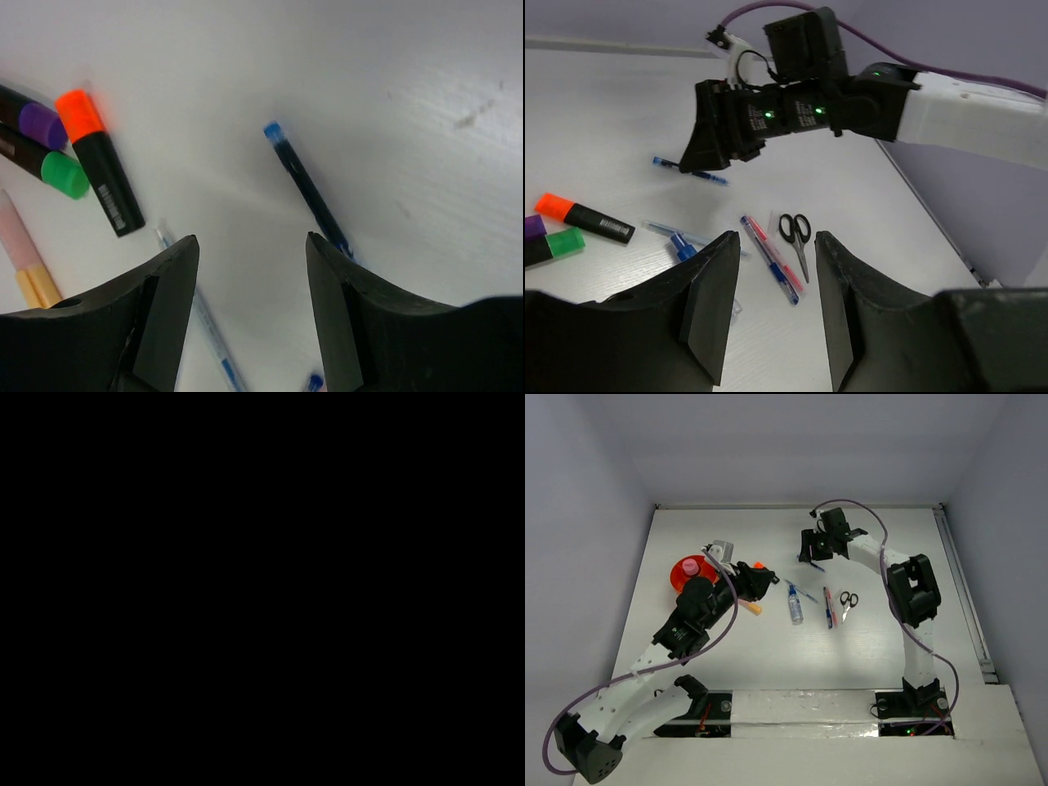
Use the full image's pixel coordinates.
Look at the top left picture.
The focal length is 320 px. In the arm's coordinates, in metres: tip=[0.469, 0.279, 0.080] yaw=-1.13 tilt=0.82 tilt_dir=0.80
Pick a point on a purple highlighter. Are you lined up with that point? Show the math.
Purple highlighter: at (33, 122)
Where the gripper would land if lowered straight down: (282, 221)
Offset right in the picture ≈ -0.183 m
Offset up in the picture ≈ 0.066 m
Picture right, in the arm's axes = (cos(yaw), sin(yaw)) = (cos(-1.13), sin(-1.13)) = (0.427, -0.904)
Picture up, in the arm's axes = (-sin(yaw), cos(yaw)) = (0.904, 0.427)
Move = offset right × picture right + offset up × picture up = -0.183 × (0.427, -0.904) + 0.066 × (0.904, 0.427) = (-0.018, 0.194) m
Goal = tip + move = (0.469, 0.279) + (-0.018, 0.194) = (0.451, 0.473) m
Distance to move = √((-0.018)² + 0.194²) = 0.195 m
Lined up (within 0.02 m)? 0.195 ≥ 0.02, so no
